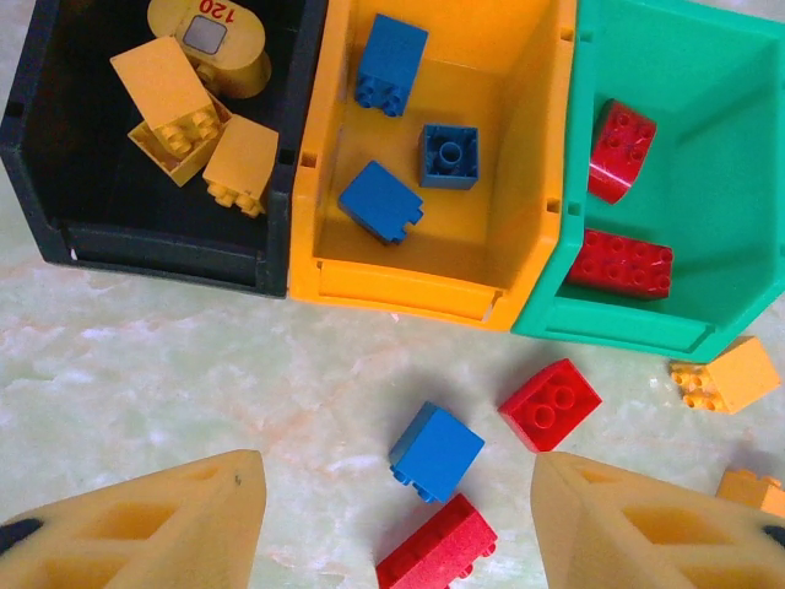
<question>Which of the two, the edge yellow brick at [754, 492] or the low red brick at [436, 554], is closer to the gripper's fingertips right now?</question>
<answer>the low red brick</answer>
<question>Is the green bin at [613, 324] at a distance of at most 9 centimeters from the gripper's fingertips, in a straight line? Reply YES or NO.</question>
<answer>NO</answer>
<question>To get the lone blue brick at [436, 453] over to the black bin at [161, 252], would it have to go right or left in the image?</question>
<answer>left</answer>
<question>In this gripper-camera view, which is closer to the fingertips: the square red brick at [551, 403] or the orange bin at [405, 288]?</question>
<answer>the orange bin</answer>
<question>Toward the lone blue brick at [436, 453], does the green bin at [613, 324] need to move up or down in the image?</question>
<answer>down</answer>
